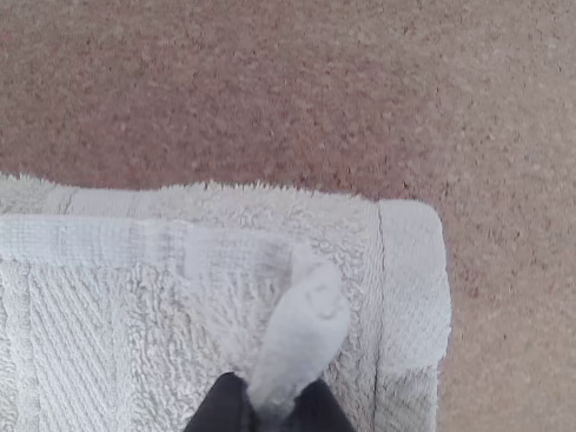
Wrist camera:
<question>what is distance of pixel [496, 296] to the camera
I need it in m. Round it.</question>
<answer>0.17 metres.</answer>
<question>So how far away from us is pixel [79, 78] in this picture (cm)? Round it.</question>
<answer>17 centimetres.</answer>
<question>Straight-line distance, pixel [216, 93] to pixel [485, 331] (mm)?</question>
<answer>99 millimetres.</answer>
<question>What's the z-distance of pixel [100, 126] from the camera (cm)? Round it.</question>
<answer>17 centimetres.</answer>
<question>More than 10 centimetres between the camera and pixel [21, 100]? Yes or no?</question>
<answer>Yes.</answer>
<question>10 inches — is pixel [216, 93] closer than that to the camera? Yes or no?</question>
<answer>Yes.</answer>
